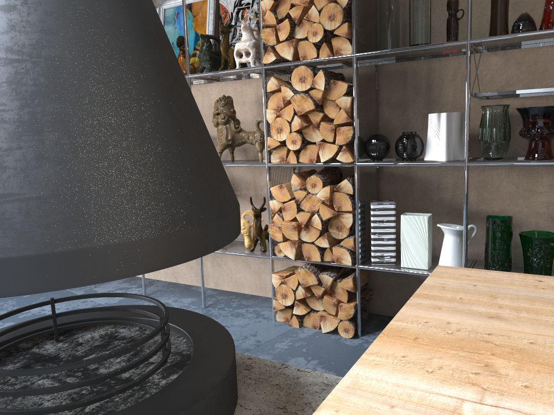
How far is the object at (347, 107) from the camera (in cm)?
270.2
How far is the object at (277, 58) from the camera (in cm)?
287.4
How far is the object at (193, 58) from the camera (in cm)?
322.7
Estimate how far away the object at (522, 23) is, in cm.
221.1
